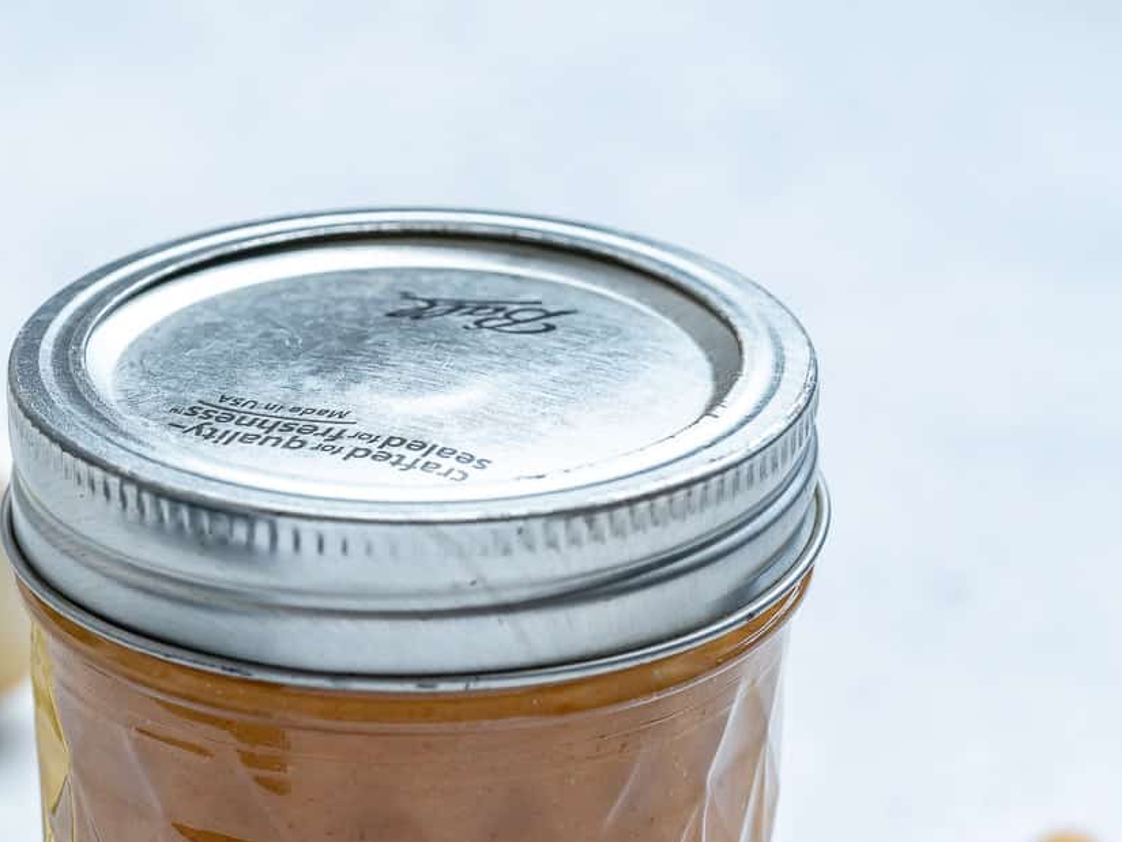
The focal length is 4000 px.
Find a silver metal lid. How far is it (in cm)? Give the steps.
Location: (413, 447)
Edge pixels: (17, 447), (810, 447)
Apparent span = 810 - 17 = 793 px
Real span ~ 6.5 cm
Depth = focal length * real span / apparent span = 4000 * 6.5 / 793 = 32.8 cm
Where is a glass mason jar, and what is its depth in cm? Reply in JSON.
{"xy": [410, 819], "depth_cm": 32.4}
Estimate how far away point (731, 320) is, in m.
0.346
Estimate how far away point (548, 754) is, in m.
0.323
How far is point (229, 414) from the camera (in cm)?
33.5
